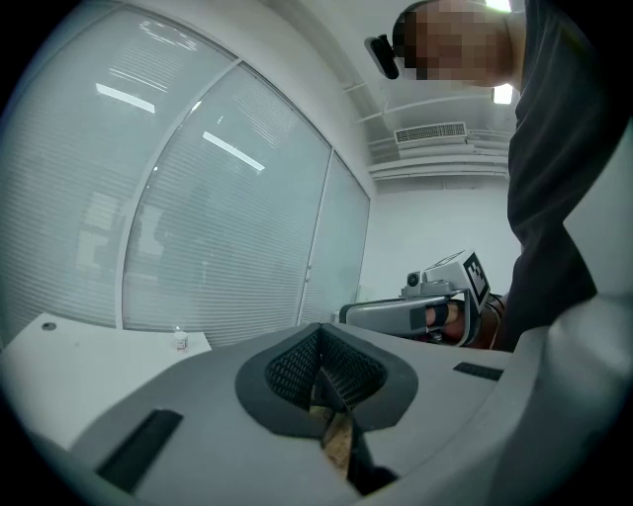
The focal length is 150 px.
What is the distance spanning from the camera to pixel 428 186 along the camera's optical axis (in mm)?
1727

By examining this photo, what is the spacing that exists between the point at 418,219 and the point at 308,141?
162.0 cm

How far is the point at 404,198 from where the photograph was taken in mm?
1872

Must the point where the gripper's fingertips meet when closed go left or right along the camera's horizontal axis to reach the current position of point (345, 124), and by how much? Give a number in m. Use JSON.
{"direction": "right", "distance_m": 0.326}

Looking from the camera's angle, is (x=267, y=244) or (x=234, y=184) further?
(x=267, y=244)

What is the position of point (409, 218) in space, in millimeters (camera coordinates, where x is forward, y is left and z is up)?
(1763, -1233, 442)

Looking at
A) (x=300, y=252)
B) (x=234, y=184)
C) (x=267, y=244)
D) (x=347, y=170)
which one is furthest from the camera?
(x=347, y=170)

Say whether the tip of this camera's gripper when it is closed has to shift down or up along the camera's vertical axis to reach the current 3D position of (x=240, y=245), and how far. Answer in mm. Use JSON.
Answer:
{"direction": "up", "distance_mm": 88}

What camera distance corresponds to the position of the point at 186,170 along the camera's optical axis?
483 mm

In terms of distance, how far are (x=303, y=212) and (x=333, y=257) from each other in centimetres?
53.4

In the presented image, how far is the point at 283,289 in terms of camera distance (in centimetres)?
96.9

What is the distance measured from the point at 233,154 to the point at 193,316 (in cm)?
83.4

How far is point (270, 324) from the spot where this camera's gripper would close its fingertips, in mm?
947

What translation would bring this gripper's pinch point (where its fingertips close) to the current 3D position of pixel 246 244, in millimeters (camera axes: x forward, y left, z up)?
(649, 383, 95)

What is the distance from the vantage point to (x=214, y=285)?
0.64 m

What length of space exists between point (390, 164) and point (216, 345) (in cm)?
247.5

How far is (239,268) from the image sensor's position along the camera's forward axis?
2.418ft

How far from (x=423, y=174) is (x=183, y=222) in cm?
237.2

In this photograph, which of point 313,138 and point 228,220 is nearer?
point 228,220

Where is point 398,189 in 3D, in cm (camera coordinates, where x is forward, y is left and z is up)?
(195.2, -120.3, 93.3)

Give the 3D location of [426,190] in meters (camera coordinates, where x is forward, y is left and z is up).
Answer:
(1.733, -1.548, 0.875)

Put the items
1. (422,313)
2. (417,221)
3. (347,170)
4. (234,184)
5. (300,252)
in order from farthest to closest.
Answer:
(417,221)
(347,170)
(300,252)
(234,184)
(422,313)

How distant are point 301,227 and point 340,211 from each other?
0.56 meters

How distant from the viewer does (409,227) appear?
1.74 m

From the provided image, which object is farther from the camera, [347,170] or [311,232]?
[347,170]

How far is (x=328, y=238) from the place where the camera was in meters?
1.30

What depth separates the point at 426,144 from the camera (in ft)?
4.22
